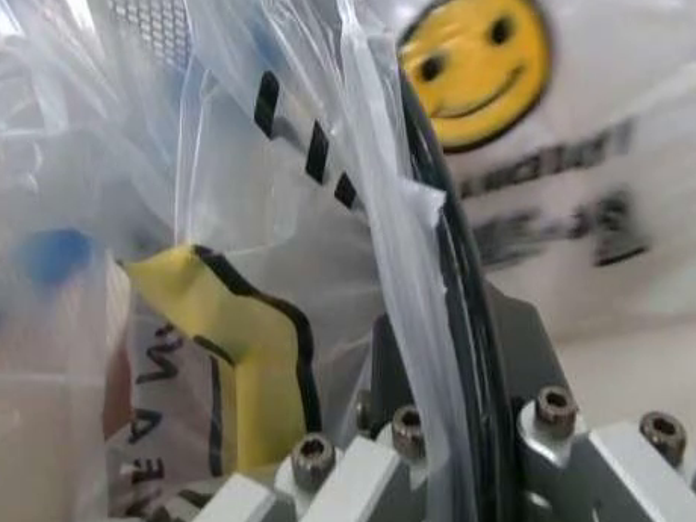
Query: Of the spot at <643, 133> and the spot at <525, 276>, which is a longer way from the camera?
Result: the spot at <525, 276>
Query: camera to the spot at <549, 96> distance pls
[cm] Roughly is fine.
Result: approx. 34 cm
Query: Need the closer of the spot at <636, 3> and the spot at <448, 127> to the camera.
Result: the spot at <636, 3>
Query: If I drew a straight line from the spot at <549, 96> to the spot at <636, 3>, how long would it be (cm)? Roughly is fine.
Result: approx. 7 cm
